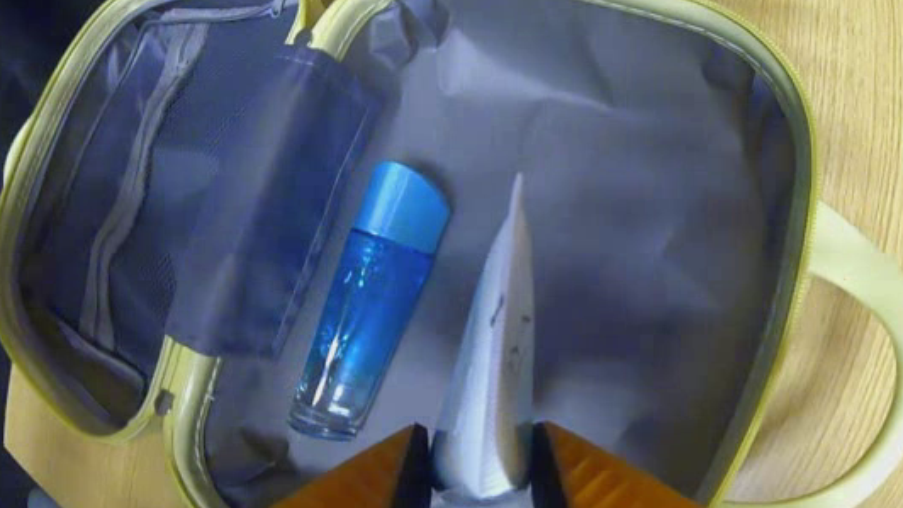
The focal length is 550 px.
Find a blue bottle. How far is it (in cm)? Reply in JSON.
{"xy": [372, 294], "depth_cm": 22.7}
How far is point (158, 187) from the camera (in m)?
0.285
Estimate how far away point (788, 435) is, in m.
0.192
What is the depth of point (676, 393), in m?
0.189
